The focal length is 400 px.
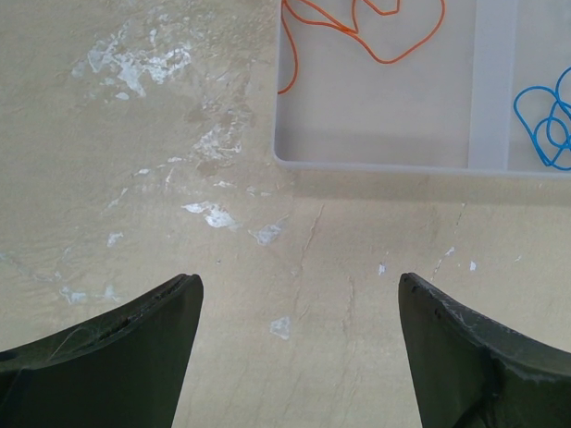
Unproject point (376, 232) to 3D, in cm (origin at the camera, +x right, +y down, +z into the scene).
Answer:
(6.7, 1.4, 28.9)

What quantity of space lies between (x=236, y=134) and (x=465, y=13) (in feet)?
0.62

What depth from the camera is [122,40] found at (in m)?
0.28

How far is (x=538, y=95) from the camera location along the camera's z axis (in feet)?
0.93

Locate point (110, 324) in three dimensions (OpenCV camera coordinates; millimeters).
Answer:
(-40, 26, 96)

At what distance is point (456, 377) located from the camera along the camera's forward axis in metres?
0.09

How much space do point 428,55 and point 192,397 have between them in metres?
0.30

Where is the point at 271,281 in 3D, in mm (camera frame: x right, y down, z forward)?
(-9, 49, 290)

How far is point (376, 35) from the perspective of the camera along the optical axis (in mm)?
277

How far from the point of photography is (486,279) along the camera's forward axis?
11.50 inches

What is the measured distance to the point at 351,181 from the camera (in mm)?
286

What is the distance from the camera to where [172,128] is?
0.928 feet

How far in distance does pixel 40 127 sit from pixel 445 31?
290mm

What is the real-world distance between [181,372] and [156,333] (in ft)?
0.10

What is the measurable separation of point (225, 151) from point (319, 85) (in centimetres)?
8.1

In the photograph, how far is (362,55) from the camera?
278 millimetres

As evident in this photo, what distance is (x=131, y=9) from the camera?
27.8 cm

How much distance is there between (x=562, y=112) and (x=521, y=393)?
30.3cm
